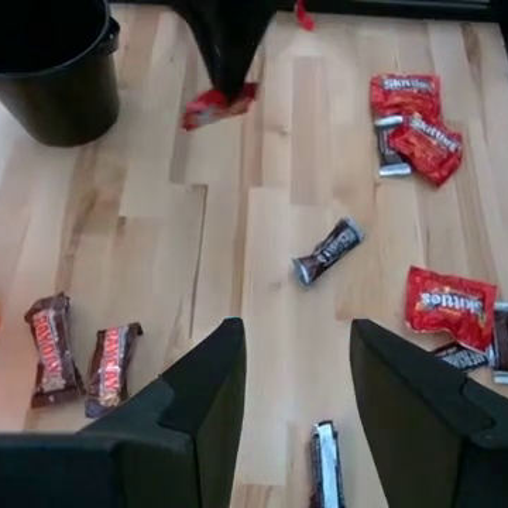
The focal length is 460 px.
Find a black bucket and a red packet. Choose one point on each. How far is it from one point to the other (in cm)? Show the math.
Black bucket: pixel (35, 44), depth ≈ 49.0 cm
Red packet: pixel (449, 301), depth ≈ 41.9 cm
Offset across the image ≈ 49.7 cm
Depth offset = 49.0 - 41.9 = 7.1 cm
Straight-line distance = √(offset across the image² + depth offset²) = √(49.7² + 7.1²) = 50.2 cm
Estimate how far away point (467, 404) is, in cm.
6.5
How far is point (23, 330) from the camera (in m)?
0.413
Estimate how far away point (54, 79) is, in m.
0.405
